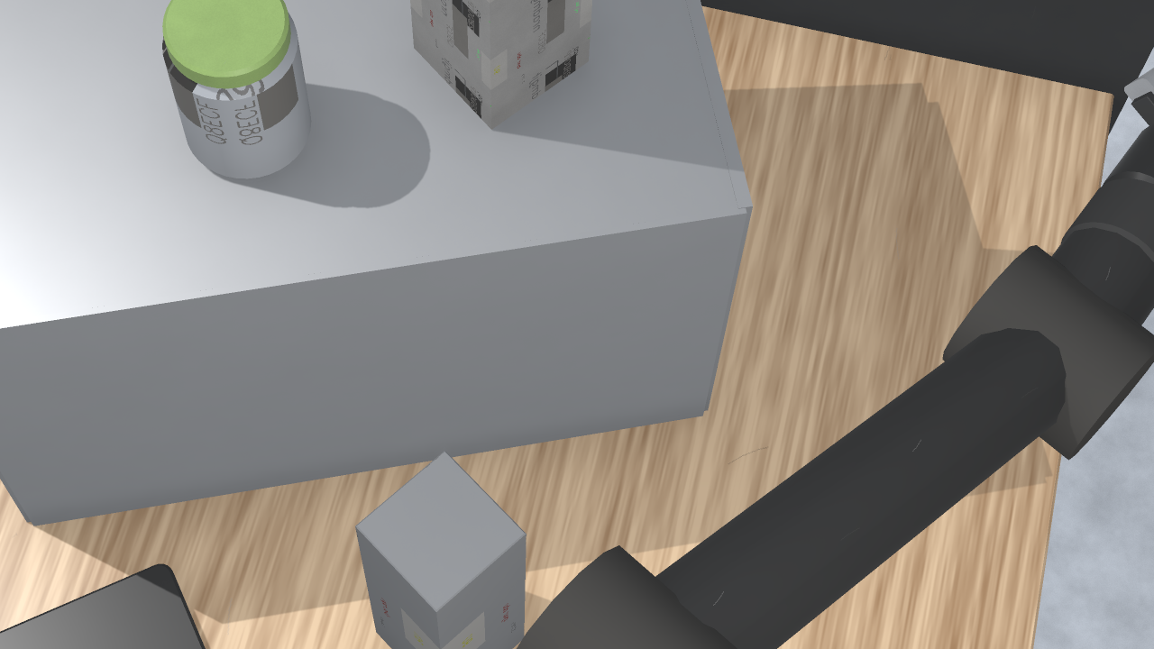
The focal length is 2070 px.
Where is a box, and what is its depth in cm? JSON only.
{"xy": [444, 564], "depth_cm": 115.3}
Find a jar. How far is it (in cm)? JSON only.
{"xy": [237, 83], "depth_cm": 106.5}
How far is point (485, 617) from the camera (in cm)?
123.0
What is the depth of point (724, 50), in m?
1.545
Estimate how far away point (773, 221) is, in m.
1.484
